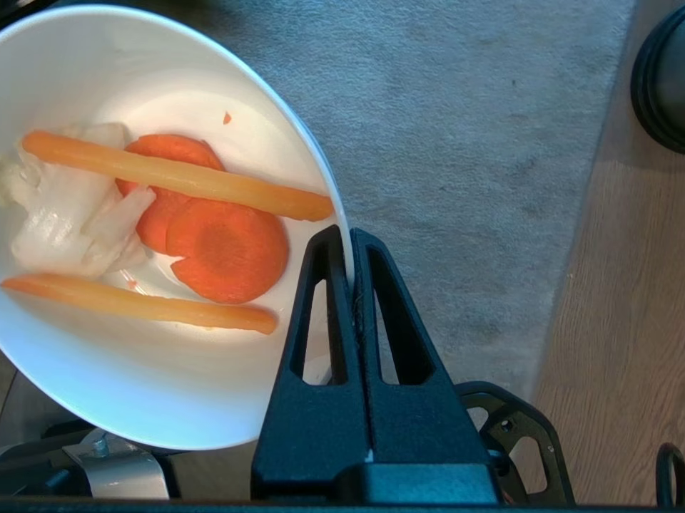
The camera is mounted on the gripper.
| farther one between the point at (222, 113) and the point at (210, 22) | point at (210, 22) |
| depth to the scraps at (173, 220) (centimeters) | 14.3 |
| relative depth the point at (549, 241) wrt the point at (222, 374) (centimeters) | 62.4 |
